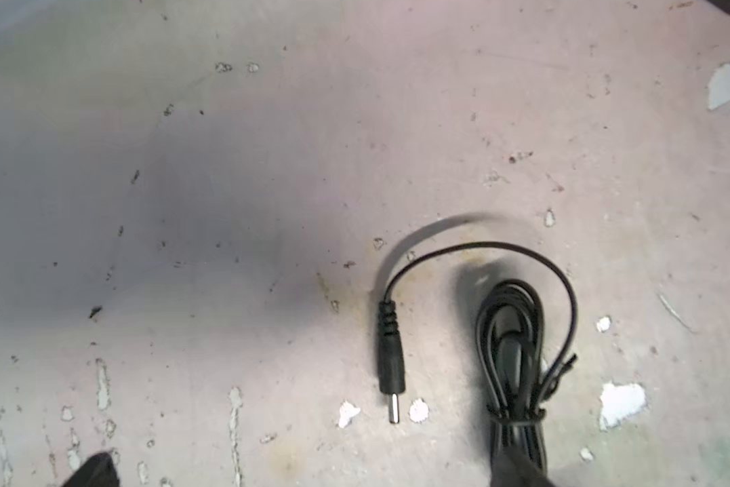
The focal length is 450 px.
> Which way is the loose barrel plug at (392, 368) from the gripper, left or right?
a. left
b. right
b. right
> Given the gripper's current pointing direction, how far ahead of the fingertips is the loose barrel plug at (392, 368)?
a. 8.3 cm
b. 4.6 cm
b. 4.6 cm
